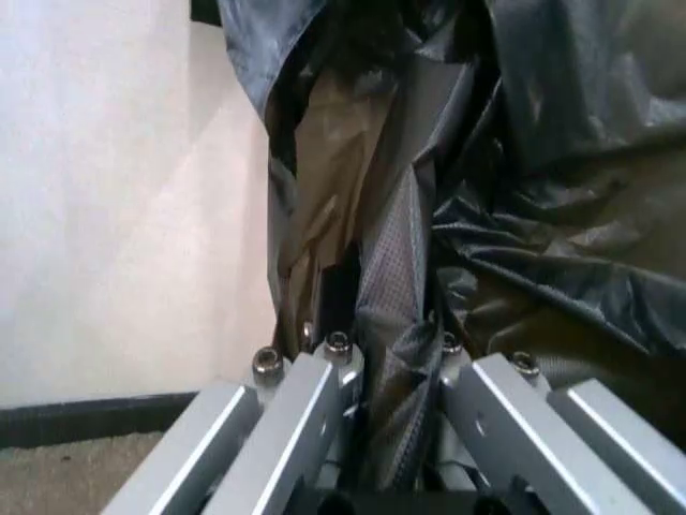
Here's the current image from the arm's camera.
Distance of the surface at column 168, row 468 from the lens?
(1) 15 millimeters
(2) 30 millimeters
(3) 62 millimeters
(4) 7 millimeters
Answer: 3
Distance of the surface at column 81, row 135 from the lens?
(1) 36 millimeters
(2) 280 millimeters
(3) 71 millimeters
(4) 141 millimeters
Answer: 2
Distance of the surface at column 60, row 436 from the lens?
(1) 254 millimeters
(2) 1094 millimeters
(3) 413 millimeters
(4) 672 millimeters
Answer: 3
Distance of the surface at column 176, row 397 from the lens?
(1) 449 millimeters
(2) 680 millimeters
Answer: 1
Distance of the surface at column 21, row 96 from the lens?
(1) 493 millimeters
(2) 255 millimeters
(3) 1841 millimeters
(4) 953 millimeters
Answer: 2
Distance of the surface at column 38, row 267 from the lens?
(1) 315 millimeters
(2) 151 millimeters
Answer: 1
